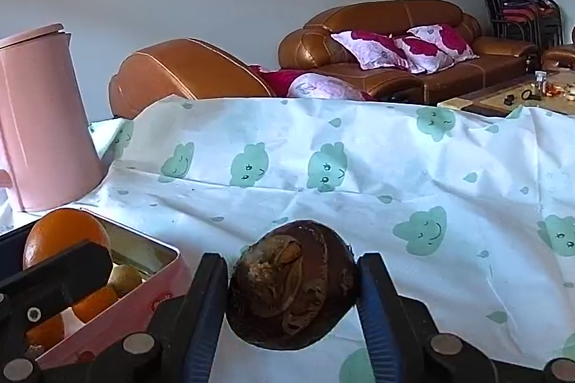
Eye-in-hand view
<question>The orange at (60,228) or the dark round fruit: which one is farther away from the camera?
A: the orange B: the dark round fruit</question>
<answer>A</answer>
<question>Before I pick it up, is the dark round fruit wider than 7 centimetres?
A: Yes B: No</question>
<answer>B</answer>
